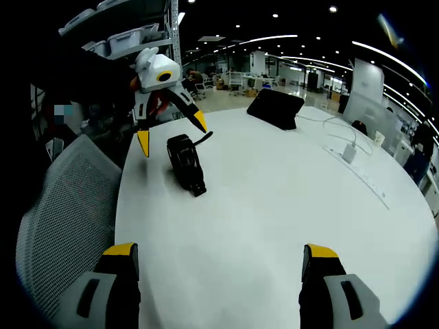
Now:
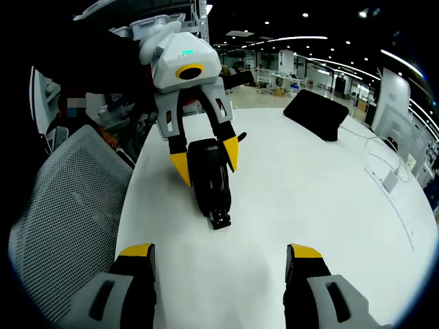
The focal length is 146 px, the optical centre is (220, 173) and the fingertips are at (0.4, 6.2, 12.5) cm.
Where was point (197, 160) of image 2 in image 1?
[175, 149]
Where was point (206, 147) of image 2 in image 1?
[180, 139]
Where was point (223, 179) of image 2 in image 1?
[195, 158]
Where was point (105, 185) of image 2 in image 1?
[102, 184]
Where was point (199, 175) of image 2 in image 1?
[177, 159]
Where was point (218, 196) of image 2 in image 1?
[193, 172]
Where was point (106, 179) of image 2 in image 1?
[102, 179]
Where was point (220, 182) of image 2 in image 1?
[193, 160]
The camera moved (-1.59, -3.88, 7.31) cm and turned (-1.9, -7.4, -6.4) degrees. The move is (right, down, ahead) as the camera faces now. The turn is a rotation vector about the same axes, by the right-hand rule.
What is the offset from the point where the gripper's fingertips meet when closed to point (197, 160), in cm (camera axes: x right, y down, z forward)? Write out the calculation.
In image 1: (175, 149)
Lens distortion: too large to triangulate
Depth ≈ 16.2 cm
Right of the camera = (x - centre x) * depth / focal length = (197 - 220) * 16.2 / 146 = -2.6 cm
Down from the camera = (y - centre y) * depth / focal length = (160 - 173) * 16.2 / 146 = -1.4 cm
Offset = (right, down, depth) - fingertips = (-2.6, -1.4, 16.2) - (0.4, 6.2, 12.5) = (-3.0, -7.6, 3.7) cm
Would the fingertips close on that exact spot? no
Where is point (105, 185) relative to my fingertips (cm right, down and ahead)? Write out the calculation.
In image 1: (102, 184)
Lens distortion: too large to triangulate
Depth ≈ 22.4 cm
Right of the camera ≈ -22.9 cm
Down from the camera ≈ 2.3 cm
Offset = (right, down, depth) - fingertips = (-22.9, 2.3, 22.4) - (0.4, 6.2, 12.5) = (-23.3, -3.9, 9.9) cm
Would the fingertips close on that exact spot? no
